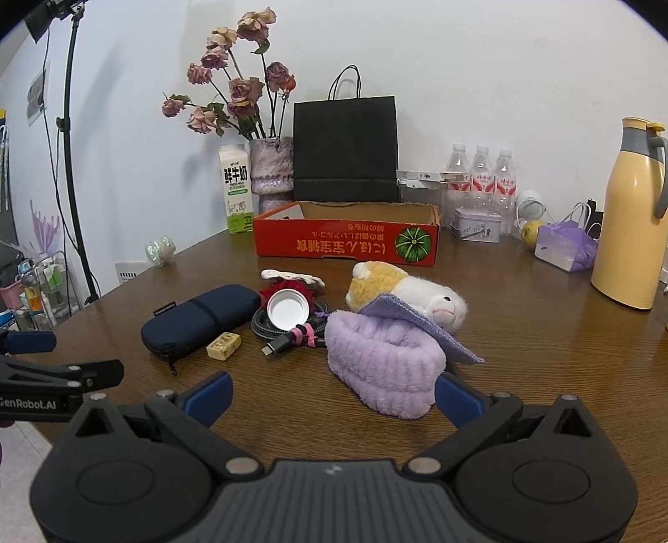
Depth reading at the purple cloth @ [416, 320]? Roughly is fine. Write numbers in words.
Twenty-two centimetres
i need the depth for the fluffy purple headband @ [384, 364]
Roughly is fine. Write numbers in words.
Twenty centimetres
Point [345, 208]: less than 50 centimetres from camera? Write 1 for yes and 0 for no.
0
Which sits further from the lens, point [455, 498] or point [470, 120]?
Point [470, 120]
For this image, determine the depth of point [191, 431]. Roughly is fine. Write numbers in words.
Seven centimetres
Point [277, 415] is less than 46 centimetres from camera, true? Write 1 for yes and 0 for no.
1
